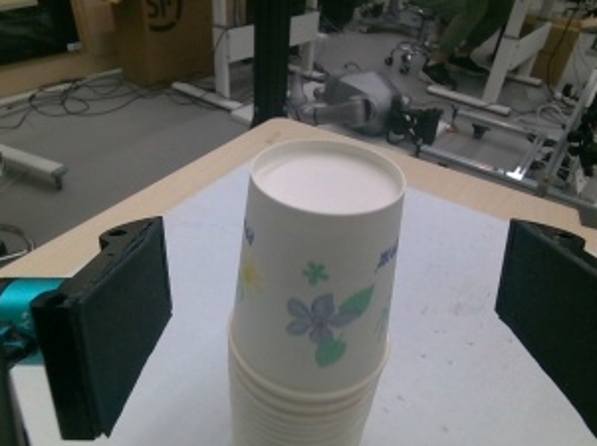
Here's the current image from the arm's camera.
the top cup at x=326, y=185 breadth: 2.2 inches
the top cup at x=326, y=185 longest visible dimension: 3.9 inches
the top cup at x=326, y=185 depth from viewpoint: 6.0 inches
